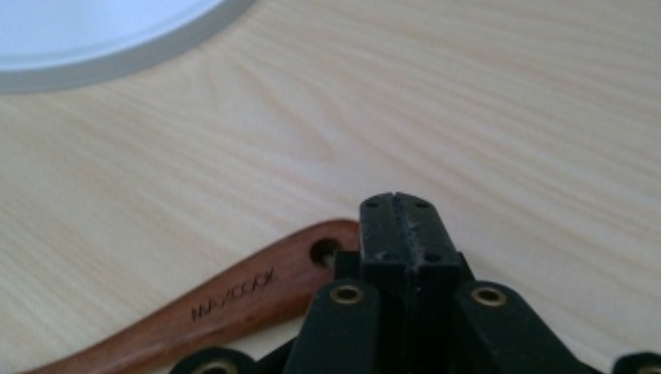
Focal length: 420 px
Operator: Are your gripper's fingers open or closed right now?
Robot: The gripper is closed, with its two fingers pressed together.
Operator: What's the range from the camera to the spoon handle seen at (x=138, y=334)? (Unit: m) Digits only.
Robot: 0.117
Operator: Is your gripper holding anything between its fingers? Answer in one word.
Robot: Nothing
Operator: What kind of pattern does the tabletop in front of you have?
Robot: Light wood grain
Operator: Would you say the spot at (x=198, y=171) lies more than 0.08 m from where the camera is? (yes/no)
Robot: Yes.
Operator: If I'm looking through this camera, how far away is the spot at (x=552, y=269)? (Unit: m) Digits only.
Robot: 0.133
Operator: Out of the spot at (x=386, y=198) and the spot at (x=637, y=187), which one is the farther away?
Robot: spot at (x=637, y=187)
